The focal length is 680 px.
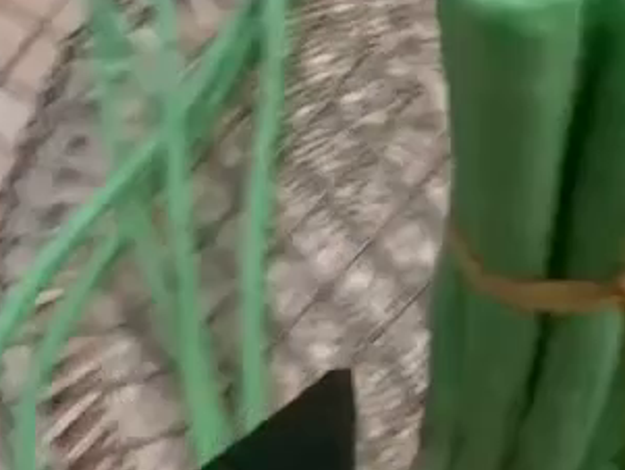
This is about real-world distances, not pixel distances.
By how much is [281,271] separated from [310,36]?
98mm

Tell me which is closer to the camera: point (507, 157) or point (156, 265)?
point (507, 157)

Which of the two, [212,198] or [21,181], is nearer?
[212,198]

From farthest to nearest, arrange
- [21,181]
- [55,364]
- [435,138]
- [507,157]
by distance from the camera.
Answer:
[21,181]
[55,364]
[435,138]
[507,157]

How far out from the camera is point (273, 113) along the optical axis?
287 millimetres

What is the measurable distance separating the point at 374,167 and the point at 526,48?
20.1 centimetres

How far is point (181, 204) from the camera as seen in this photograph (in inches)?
11.83

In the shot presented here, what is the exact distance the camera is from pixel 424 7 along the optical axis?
26.2 centimetres

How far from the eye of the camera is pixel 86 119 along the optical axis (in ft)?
1.117

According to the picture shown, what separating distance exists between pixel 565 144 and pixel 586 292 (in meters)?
0.016

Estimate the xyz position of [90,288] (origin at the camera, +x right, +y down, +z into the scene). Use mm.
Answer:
(-98, 24, 317)

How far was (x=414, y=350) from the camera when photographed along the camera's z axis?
9.36 inches

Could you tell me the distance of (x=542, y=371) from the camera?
7.6 centimetres

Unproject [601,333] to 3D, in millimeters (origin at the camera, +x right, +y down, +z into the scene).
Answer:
(32, 11, 71)

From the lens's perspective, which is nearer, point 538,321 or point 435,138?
point 538,321

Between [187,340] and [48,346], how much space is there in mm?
77

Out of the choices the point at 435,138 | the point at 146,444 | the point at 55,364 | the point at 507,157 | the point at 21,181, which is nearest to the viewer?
the point at 507,157

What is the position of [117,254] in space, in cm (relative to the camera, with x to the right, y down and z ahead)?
(-8.4, 0.9, 31.2)

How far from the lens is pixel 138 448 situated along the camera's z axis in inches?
11.43

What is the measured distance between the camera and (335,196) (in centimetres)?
26.6

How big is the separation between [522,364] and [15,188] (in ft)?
1.075

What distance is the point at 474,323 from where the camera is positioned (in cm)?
7.7

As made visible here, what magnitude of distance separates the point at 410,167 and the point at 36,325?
19.1 cm
